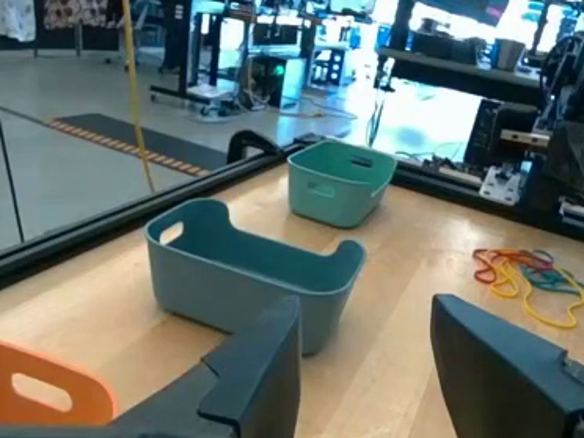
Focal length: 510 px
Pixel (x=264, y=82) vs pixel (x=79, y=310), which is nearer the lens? pixel (x=79, y=310)
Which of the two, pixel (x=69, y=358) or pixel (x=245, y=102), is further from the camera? pixel (x=245, y=102)
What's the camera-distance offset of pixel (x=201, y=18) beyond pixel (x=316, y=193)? 3696 millimeters
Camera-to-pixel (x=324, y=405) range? 314 millimeters
